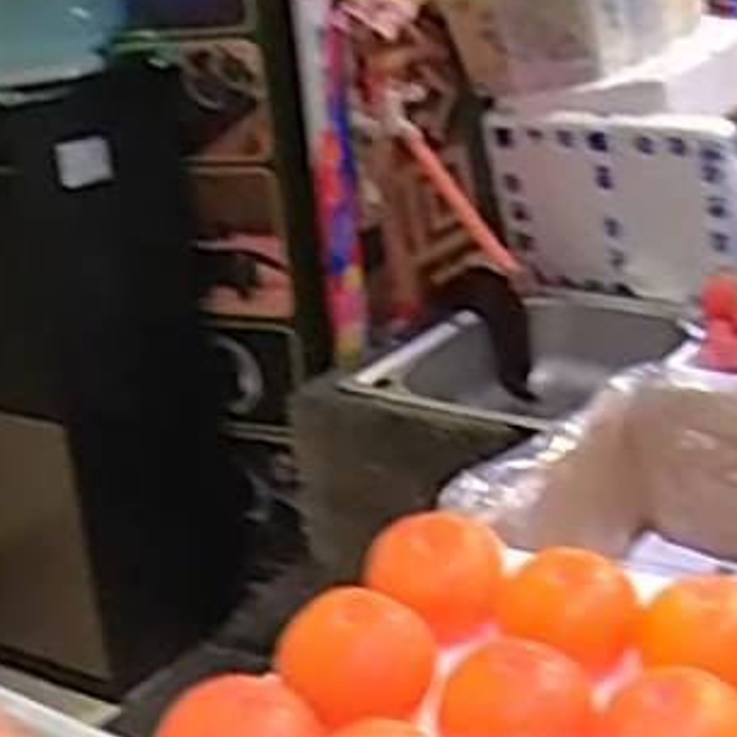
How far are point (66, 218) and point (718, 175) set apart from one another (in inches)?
30.10

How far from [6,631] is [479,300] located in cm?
72.7

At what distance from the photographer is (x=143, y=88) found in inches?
66.35

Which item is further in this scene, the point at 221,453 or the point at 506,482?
the point at 221,453

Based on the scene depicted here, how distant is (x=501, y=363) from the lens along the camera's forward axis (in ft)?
5.814

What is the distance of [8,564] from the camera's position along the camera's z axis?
1782mm

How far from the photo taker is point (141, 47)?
1745mm

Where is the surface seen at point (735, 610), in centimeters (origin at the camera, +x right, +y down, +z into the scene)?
(17.8, 11.7, 67.2)

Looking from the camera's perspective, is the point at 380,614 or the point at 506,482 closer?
the point at 380,614

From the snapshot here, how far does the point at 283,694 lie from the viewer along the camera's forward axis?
0.639m

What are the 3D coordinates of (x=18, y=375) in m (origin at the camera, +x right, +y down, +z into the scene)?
(-0.427, 0.006, 1.746)

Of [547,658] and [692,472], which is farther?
[692,472]

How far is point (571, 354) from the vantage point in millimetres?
1785

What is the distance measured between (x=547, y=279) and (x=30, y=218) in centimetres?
65.6

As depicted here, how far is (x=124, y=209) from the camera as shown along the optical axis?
1.696 meters

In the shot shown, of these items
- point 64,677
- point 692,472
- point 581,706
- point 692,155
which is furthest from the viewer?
point 64,677

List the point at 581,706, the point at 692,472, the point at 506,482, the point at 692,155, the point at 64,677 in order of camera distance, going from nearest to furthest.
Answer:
the point at 581,706 < the point at 506,482 < the point at 692,472 < the point at 692,155 < the point at 64,677

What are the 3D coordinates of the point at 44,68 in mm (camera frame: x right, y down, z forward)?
(-406, -378, 1753)

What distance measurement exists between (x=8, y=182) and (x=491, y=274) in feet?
2.005

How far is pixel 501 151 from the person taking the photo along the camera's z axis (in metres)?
1.801

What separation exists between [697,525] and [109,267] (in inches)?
33.80

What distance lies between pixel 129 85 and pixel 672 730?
4.108 ft

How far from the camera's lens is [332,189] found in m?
1.682
